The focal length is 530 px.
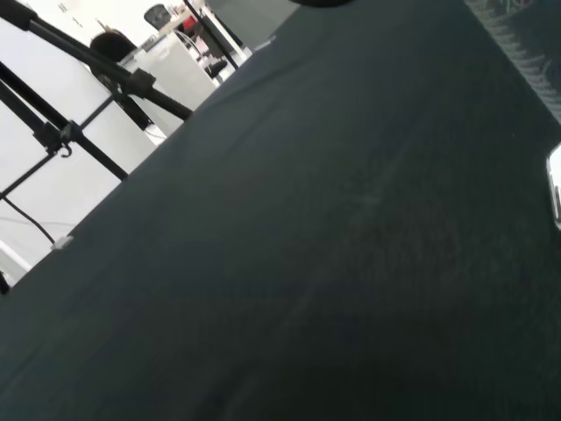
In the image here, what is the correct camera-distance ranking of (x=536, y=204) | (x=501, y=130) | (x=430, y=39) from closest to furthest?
(x=536, y=204), (x=501, y=130), (x=430, y=39)

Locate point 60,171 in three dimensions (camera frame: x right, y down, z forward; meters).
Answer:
(-1.024, -0.184, 2.480)

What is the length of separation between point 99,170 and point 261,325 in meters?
2.529

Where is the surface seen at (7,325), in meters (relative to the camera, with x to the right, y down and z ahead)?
(-0.250, 0.104, 0.491)

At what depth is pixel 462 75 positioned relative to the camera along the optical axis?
30.1 centimetres

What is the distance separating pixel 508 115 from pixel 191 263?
19.9 cm

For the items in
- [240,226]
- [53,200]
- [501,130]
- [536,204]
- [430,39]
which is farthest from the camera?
[53,200]

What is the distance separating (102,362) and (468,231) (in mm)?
216

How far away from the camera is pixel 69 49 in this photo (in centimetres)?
80.0

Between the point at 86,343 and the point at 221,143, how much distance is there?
24.2cm

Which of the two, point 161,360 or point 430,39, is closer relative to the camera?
point 161,360

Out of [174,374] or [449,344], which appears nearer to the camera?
[449,344]

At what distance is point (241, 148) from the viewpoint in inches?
18.18

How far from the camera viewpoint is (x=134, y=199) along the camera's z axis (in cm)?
56.4

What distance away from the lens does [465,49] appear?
0.327 meters

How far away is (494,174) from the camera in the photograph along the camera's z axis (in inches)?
8.41

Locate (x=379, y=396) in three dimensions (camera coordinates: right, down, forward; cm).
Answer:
(3.0, 5.7, 16.4)

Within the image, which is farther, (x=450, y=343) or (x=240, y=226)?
(x=240, y=226)

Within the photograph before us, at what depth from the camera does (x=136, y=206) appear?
0.535m

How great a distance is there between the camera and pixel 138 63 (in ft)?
9.423

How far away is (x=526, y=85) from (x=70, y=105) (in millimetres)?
2680

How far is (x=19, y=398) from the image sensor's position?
341 mm

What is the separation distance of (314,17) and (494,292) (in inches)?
24.81
